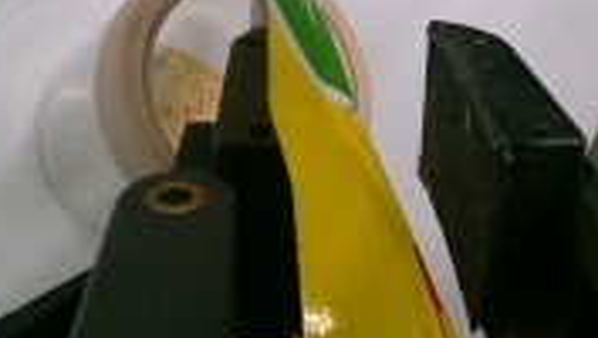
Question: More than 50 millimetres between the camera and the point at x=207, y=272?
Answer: Yes

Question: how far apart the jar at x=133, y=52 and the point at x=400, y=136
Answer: Around 183 millimetres, point to point.

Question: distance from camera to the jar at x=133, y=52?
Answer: Looks like 185 millimetres.

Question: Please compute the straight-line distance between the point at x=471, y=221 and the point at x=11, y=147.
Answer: That's roughly 203 millimetres.

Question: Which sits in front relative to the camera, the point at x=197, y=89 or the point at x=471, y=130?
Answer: It looks like the point at x=471, y=130 is nearer.

